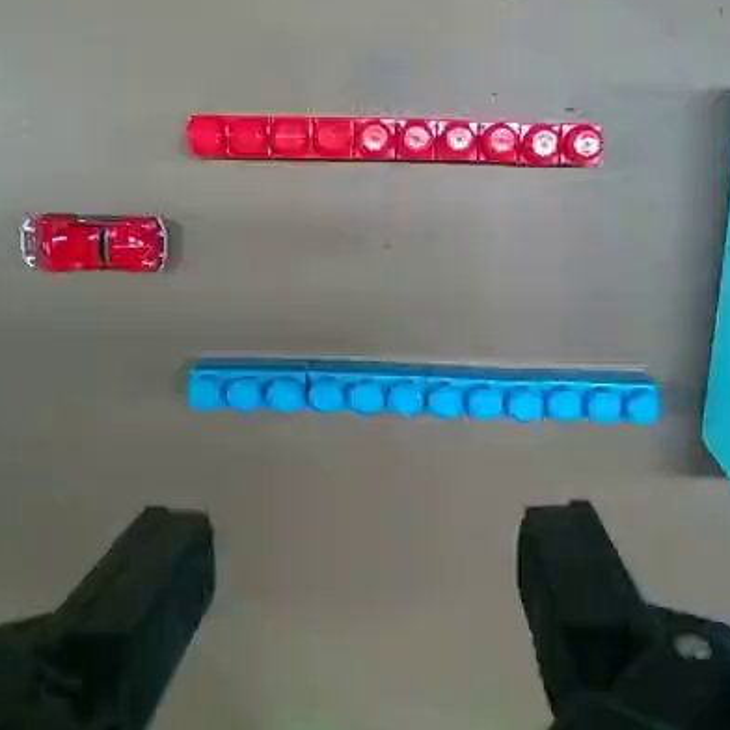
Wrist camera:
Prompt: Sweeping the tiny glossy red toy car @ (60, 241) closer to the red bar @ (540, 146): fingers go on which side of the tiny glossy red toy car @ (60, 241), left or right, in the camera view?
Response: left

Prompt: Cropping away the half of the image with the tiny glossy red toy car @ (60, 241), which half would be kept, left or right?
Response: right

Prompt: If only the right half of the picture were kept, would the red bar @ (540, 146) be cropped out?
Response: no

